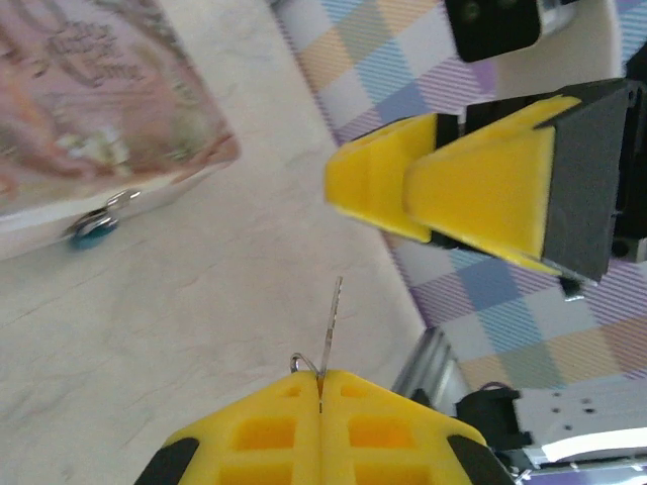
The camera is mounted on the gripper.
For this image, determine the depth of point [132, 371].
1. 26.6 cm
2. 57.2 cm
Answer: 1
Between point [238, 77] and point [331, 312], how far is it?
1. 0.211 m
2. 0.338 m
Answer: 2
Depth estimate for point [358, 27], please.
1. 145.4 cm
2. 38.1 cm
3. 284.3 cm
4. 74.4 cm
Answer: 4
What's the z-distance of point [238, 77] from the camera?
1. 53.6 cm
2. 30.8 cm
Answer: 1
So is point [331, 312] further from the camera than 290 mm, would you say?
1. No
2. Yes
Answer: 2
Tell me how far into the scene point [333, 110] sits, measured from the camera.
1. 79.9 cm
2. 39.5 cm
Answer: 1
